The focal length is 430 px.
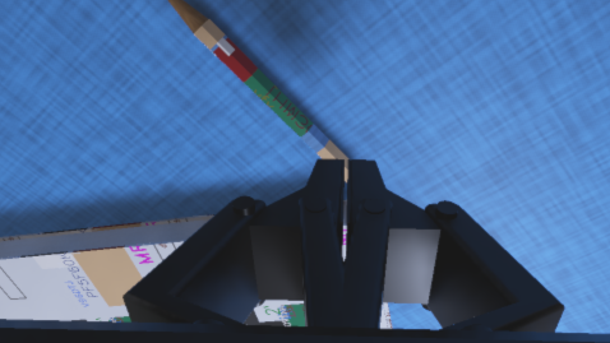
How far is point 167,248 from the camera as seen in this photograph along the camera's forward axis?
16.7cm

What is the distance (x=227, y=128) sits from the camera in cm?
15.0

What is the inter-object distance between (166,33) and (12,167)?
89 mm

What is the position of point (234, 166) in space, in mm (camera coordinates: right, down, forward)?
(-25, -2, 160)

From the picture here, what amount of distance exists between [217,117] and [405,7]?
7.1cm

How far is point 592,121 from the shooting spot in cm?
13.0

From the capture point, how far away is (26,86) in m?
0.152

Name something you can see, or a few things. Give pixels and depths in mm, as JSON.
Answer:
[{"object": "pencil", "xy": [253, 77], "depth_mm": 131}]

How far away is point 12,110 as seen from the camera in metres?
0.159

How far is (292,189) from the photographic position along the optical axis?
0.531 ft

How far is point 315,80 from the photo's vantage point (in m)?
0.136

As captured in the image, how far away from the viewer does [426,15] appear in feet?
0.391

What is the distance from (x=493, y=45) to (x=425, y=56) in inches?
0.78

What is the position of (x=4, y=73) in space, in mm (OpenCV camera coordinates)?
(-99, -33, 150)

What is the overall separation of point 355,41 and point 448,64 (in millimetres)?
29
